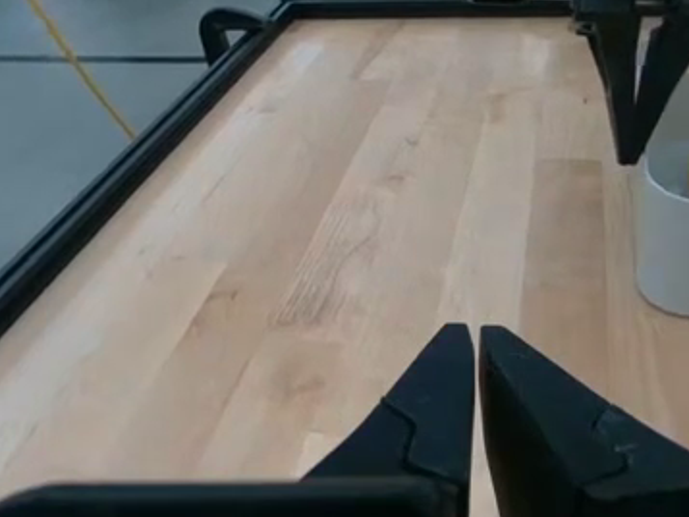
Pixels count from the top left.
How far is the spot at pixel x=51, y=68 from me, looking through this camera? about 3374 mm
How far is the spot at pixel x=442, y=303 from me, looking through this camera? about 365 mm
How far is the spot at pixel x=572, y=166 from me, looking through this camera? about 446 mm
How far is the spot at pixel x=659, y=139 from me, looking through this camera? about 438 mm
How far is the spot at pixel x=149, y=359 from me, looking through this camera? about 371 mm
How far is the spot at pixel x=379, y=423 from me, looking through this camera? about 70 mm
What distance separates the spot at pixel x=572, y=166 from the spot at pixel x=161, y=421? about 322 mm
